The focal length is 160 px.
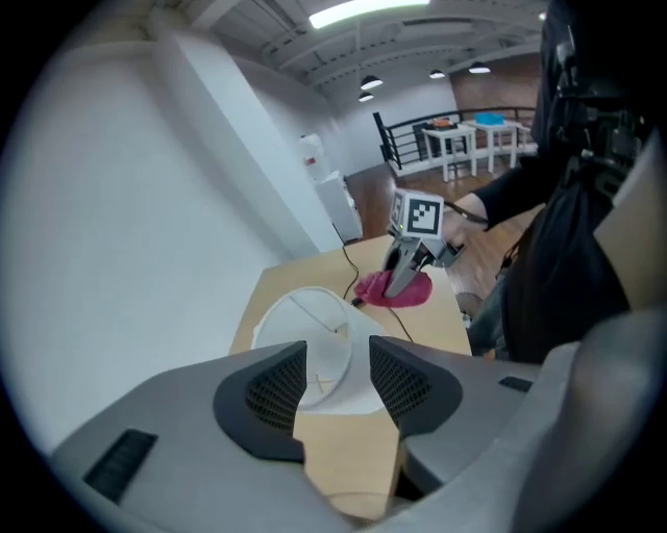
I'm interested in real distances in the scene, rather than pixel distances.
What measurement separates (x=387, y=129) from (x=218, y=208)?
313.0 cm

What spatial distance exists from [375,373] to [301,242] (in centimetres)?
124.1

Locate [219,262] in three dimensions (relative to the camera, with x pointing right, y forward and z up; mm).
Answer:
(-642, 767, 3)

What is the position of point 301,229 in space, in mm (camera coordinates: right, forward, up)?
(-248, 1178, 261)

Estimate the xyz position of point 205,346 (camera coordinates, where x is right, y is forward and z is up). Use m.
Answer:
(-0.622, 0.584, -0.404)

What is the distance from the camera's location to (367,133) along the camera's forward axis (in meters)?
3.456

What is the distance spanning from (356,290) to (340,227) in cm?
177.4

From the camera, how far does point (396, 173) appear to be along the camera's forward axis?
2.940 meters

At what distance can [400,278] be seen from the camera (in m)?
0.262

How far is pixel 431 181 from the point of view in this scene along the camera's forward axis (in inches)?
90.25

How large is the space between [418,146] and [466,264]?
2.712 metres

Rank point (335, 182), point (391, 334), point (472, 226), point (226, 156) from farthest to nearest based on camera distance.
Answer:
1. point (335, 182)
2. point (226, 156)
3. point (391, 334)
4. point (472, 226)

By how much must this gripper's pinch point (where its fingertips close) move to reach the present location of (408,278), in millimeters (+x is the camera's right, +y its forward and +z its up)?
(123, 151, 27)

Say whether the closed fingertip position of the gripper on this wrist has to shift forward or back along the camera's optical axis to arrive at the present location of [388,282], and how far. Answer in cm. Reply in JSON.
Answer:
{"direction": "forward", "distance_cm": 17.4}

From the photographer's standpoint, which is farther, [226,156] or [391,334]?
[226,156]

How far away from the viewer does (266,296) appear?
0.837 m

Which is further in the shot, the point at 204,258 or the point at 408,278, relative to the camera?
the point at 204,258

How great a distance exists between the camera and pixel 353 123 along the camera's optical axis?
129.27 inches

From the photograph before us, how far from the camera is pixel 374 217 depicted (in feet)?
7.592

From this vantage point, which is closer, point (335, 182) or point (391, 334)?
point (391, 334)

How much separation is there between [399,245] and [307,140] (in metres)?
1.602

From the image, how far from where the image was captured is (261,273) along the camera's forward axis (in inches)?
40.50

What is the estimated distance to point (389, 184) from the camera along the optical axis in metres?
2.816

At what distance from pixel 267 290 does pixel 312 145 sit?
1427 mm

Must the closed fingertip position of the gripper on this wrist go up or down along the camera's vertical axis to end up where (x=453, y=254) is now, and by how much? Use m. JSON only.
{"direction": "up", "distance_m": 0.070}

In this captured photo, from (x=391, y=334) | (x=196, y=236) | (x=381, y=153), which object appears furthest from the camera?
(x=381, y=153)

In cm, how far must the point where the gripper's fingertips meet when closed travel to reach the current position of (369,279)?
18.7
